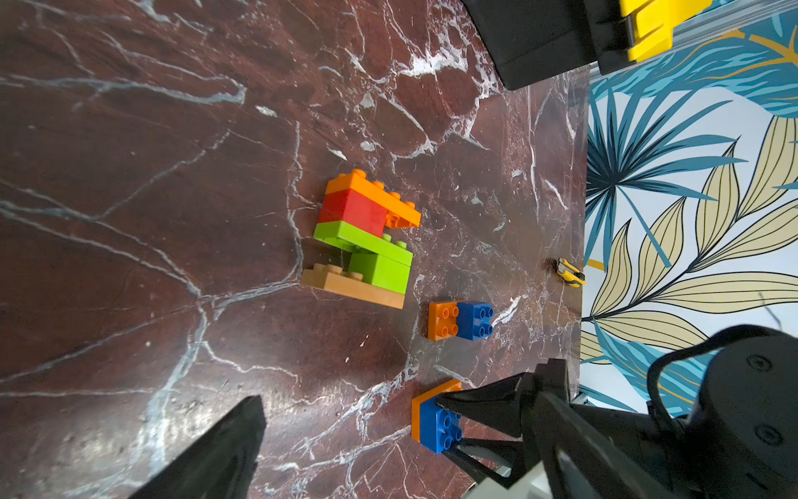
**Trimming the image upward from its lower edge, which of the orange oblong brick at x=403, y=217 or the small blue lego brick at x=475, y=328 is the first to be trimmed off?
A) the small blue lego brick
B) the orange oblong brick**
A)

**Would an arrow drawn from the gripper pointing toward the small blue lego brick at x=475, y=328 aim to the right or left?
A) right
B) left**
A)

